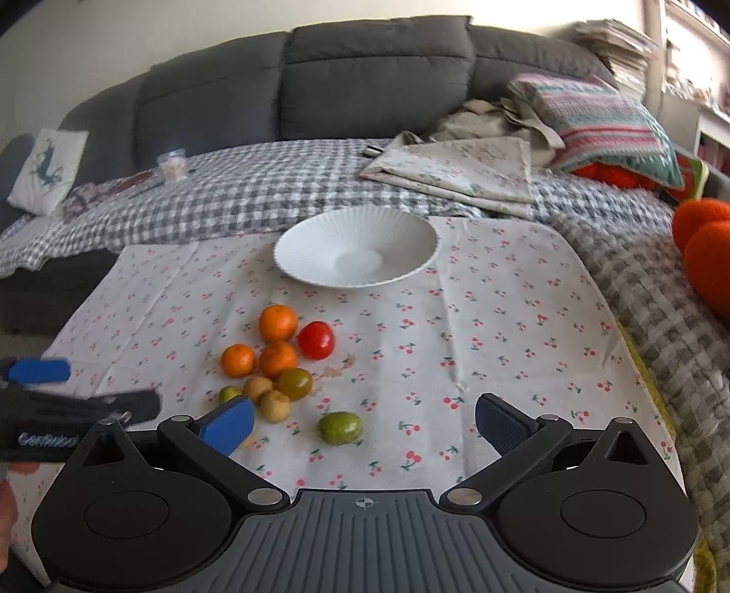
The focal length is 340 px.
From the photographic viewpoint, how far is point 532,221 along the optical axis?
20.02 inches

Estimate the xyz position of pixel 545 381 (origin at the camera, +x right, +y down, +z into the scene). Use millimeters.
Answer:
(171, 63, 290)

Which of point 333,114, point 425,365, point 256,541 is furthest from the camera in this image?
point 333,114

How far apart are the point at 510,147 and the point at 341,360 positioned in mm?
554

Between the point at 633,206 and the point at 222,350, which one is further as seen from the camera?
the point at 633,206

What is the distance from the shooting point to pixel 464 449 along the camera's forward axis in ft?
0.830

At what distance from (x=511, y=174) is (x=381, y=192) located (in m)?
0.258

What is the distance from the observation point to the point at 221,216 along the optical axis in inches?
21.83

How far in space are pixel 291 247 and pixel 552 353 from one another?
1.157 ft

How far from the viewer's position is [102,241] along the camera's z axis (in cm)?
57.4

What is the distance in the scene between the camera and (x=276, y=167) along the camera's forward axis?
67.4cm

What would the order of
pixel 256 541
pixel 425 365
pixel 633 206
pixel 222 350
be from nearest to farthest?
pixel 256 541 → pixel 425 365 → pixel 222 350 → pixel 633 206

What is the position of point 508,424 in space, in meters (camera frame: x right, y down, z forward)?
(0.046, 0.035, 0.098)

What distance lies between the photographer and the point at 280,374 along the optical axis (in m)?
0.310

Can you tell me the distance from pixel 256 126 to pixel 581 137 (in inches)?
36.03

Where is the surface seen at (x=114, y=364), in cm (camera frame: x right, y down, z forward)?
(-31.8, 6.2, 34.2)

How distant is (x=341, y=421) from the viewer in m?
0.258

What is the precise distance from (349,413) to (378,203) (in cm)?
38.5

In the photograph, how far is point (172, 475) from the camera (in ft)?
0.188

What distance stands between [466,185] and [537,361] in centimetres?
36.5

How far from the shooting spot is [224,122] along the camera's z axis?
0.911 meters

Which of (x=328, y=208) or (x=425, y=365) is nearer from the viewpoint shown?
(x=425, y=365)

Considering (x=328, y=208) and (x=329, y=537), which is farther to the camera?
(x=328, y=208)
